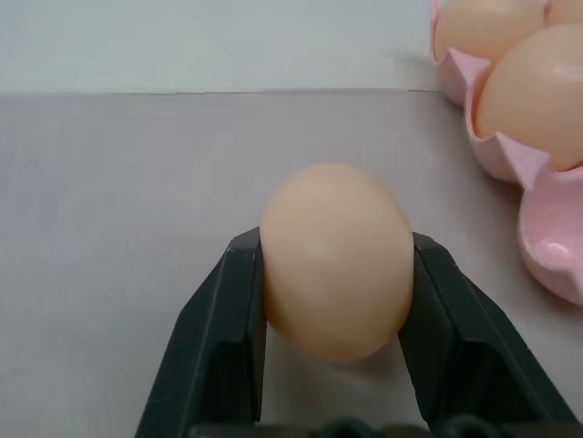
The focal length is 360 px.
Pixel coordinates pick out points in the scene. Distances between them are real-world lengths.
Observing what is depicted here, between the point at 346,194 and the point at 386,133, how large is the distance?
8.1 cm

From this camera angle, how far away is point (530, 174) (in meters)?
0.10

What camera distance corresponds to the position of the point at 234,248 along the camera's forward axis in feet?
0.27

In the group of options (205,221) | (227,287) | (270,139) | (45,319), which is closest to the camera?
(227,287)

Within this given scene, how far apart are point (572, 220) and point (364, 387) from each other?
8.7 centimetres

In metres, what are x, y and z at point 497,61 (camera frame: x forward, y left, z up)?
(0.131, -0.076, 0.059)

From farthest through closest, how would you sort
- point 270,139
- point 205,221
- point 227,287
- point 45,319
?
point 270,139 → point 205,221 → point 45,319 → point 227,287

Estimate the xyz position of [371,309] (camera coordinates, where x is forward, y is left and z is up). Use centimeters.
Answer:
(7.3, -1.6, -1.8)

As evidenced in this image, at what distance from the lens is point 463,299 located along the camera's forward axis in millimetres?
67

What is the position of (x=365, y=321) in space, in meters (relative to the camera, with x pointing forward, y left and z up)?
(0.073, -0.015, -0.021)

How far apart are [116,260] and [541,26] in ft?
0.56

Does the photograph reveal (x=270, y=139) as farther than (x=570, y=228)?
Yes

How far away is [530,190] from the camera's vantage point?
0.338ft

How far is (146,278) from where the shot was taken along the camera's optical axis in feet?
0.34

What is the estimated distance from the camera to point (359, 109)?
157 mm

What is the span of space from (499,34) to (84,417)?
0.18 metres

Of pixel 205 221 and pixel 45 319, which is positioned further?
pixel 205 221

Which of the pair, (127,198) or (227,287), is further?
(127,198)

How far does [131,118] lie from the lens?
0.470 ft

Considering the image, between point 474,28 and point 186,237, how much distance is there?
0.430ft

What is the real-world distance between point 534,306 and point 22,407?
0.465 ft

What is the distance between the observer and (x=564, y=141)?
0.365ft

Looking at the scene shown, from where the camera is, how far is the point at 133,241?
0.11m
